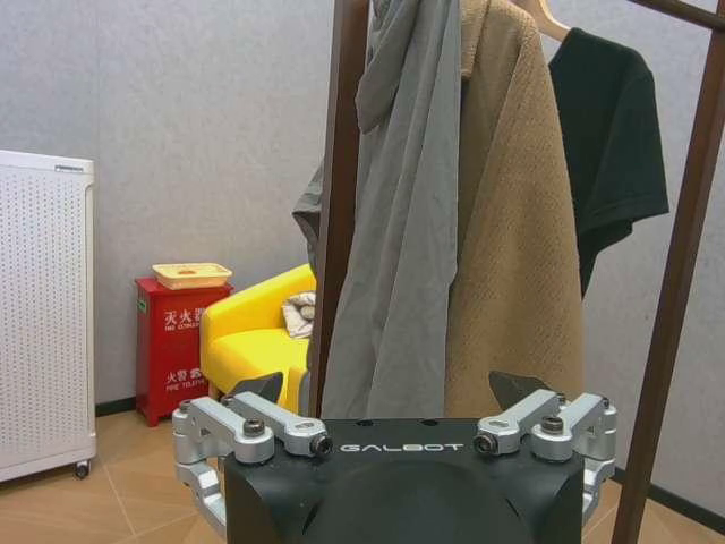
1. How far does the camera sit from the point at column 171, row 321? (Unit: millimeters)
1787 millimeters
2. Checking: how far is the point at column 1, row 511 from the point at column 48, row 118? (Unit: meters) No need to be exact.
1.29 meters
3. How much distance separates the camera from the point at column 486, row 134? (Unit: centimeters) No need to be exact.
44 centimeters
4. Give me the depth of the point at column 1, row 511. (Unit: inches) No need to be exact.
52 inches
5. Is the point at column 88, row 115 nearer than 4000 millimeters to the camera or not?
yes
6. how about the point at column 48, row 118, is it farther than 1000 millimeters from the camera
yes
